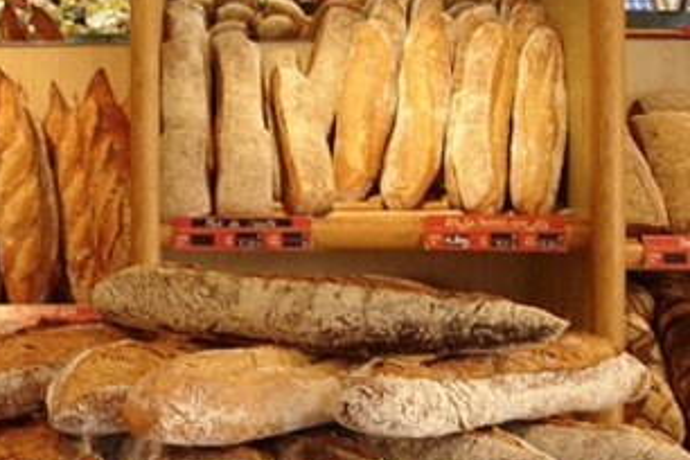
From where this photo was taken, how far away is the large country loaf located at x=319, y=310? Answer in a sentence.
The large country loaf located at x=319, y=310 has a depth from the camera of 161.5 centimetres.
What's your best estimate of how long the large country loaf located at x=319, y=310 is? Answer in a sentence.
Based on the photo, the length of the large country loaf located at x=319, y=310 is estimated at 47.0 centimetres.
